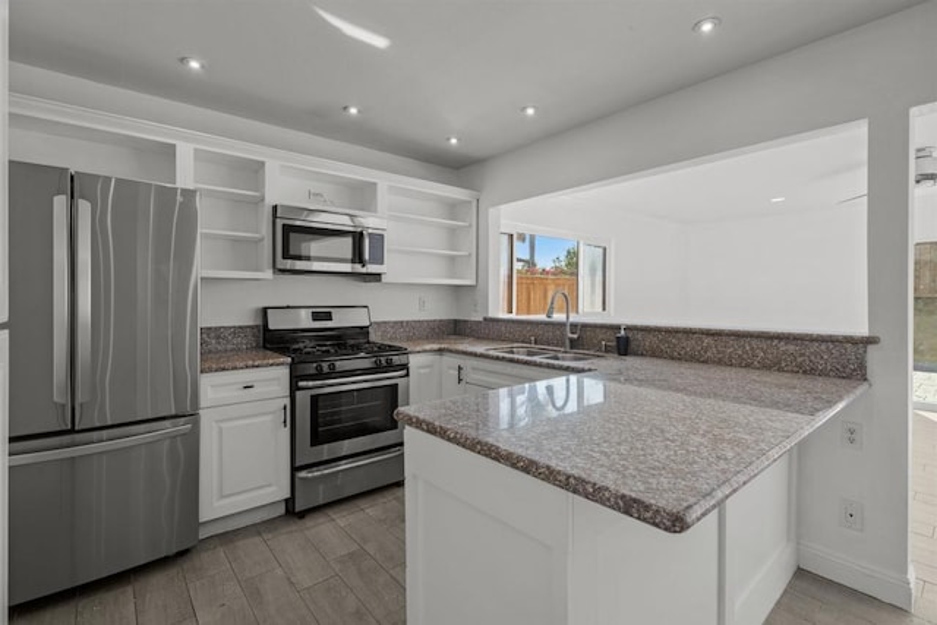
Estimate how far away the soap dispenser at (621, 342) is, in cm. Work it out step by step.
Opposite edges: (622, 325), (622, 356)
Physical size ≈ 19.6 cm
Size in pixels = 356 − 325 = 31 px
Focal length ≈ 450 px
Depth = focal length × physical size ÷ size in pixels = 450 × 19.6 ÷ 31 = 284.5 cm
